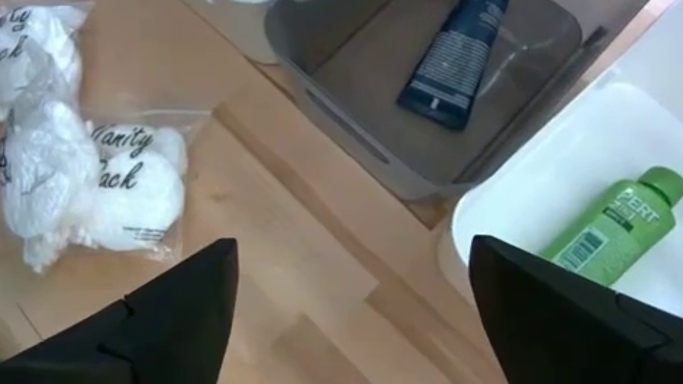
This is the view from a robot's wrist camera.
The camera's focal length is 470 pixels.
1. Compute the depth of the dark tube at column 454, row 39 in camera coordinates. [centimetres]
about 29.9 cm
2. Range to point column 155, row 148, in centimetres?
about 28.1 cm
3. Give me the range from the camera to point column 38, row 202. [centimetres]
about 23.9 cm
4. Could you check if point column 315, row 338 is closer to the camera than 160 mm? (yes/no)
no
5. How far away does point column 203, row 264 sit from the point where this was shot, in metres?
about 0.090 m
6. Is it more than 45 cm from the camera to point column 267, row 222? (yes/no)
no
